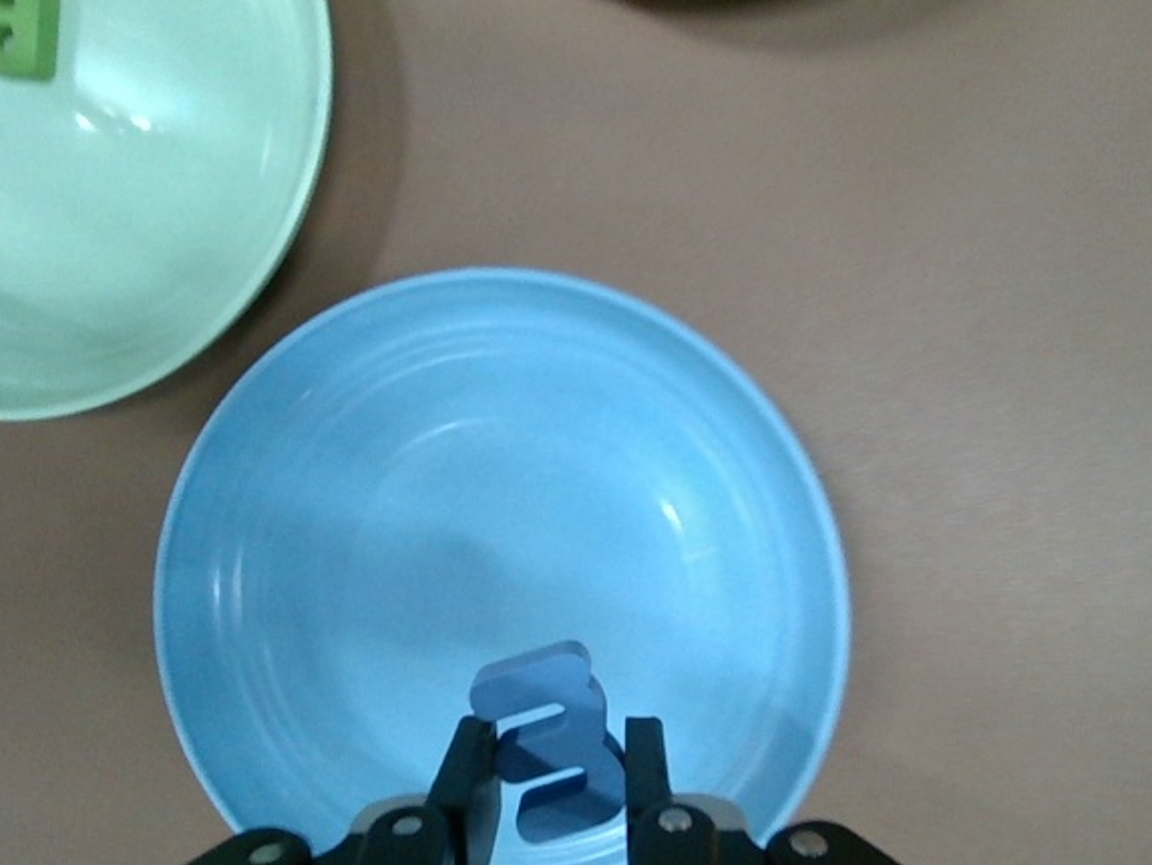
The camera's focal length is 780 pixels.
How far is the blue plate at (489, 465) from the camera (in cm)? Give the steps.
True size ≈ 20.0 cm
Edges: (158, 567), (839, 546)
Size in the image = √((839 - 158)² + (567 - 546)²) = 681 px
Distance = focal length × true size / size in the image = 780 × 20.0 / 681 = 22.9 cm
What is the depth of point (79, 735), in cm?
26.3
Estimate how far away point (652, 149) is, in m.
0.240
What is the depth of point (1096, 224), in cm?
23.2
